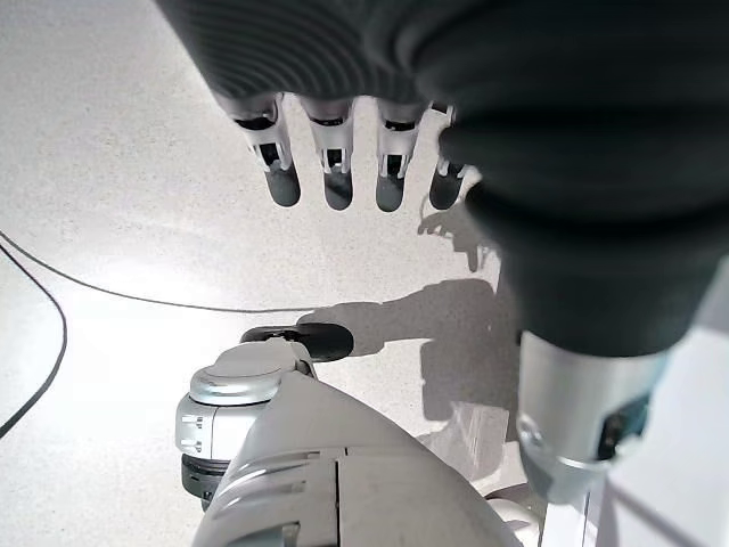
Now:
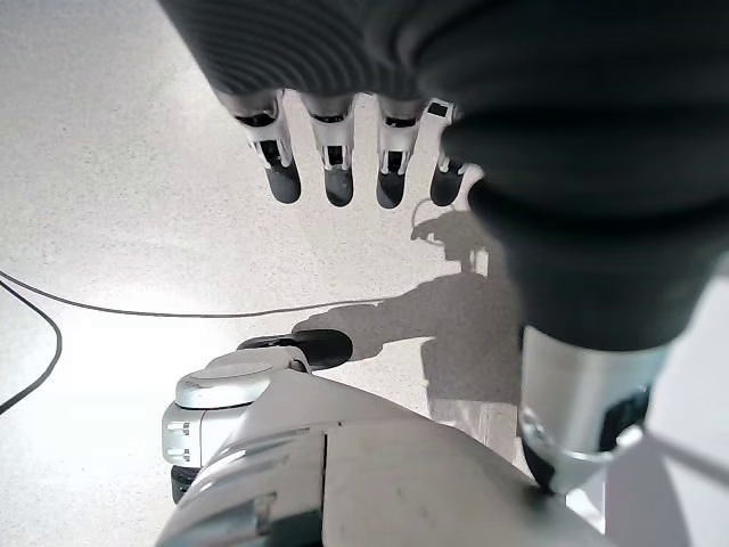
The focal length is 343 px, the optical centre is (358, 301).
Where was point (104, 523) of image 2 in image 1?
[107, 491]
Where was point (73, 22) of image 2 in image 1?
[101, 1]
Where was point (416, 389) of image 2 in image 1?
[412, 387]
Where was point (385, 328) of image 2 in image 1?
[387, 327]
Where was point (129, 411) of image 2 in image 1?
[136, 388]
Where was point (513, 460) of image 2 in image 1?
[499, 465]
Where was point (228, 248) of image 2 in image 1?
[240, 238]
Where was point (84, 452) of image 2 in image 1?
[92, 424]
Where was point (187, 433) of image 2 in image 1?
[200, 427]
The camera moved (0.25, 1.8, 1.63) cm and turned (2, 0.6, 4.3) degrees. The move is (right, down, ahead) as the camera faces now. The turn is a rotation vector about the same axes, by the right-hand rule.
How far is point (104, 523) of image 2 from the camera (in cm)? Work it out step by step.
In image 1: (107, 491)
Lens distortion: small
Without the rotation = (107, 491) rotated by (-2, -0.6, -4.3) degrees = (112, 528)
Shift in x = 112 - 104 = 8 px, too small to triangulate
Depth by eye: about 56.1 cm
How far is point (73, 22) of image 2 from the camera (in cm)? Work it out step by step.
In image 1: (101, 1)
Lens distortion: small
Without the rotation = (101, 1) rotated by (-2, -0.6, -4.3) degrees = (82, 39)
Shift in y = 39 - 22 = 17 px
Pixels from centre = 39 - 301 = -262 px
Depth = (focal length * move down - pixels from centre * move ahead) / shift = (343 * 1.8 - (-262) * 1.63) / 17 = (617.4 - (-427.06)) / 17 = 1044.46 / 17 = 61.4 cm
